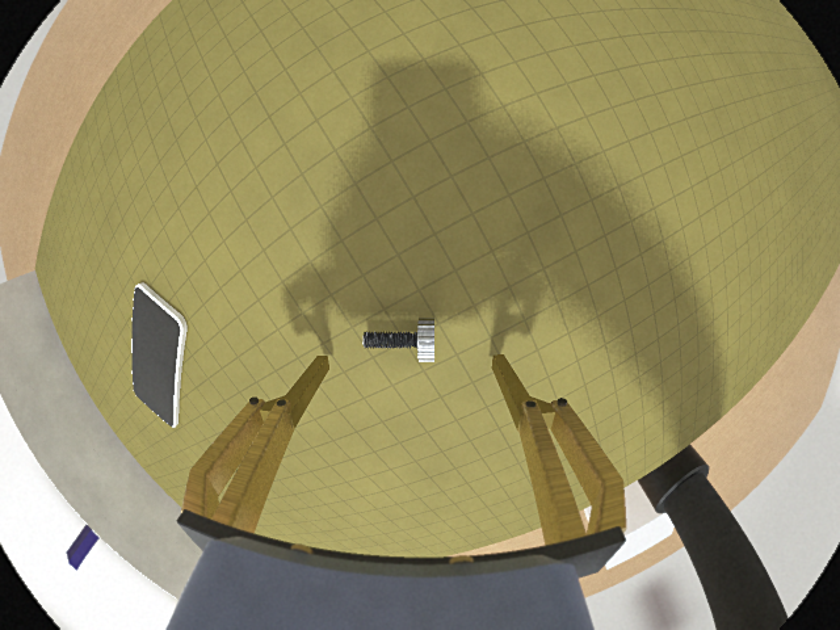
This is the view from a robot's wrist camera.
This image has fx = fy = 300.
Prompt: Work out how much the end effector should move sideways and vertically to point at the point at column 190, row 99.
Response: left 15.6 centimeters, up 18.6 centimeters

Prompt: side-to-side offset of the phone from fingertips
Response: left 22.1 centimeters

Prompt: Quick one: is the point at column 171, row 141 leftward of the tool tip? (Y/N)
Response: Y

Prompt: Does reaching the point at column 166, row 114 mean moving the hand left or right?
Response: left

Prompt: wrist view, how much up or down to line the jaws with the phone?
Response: down 0.9 centimeters

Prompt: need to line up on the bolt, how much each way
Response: left 0.1 centimeters, up 1.6 centimeters

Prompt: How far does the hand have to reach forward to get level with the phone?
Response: 0.7 centimeters

